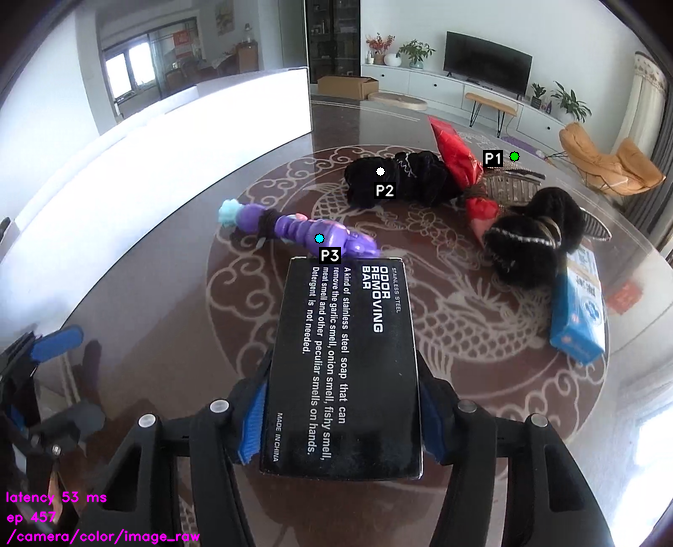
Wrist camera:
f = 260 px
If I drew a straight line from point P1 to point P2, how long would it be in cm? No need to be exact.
The segment joining point P1 and point P2 has a length of 30 centimetres.
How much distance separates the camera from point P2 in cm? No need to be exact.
From where the picture was taken, point P2 is about 18 centimetres away.
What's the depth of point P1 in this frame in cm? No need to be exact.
Measured from the camera, point P1 is 30 centimetres away.
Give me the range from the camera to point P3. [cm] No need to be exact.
Measured from the camera, point P3 is 12 centimetres away.
